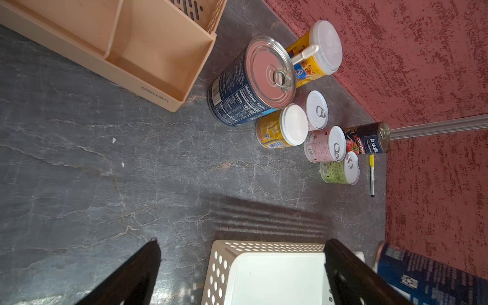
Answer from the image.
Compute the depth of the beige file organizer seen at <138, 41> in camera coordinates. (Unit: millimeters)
220 millimeters
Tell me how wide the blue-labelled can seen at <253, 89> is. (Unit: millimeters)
79 millimeters
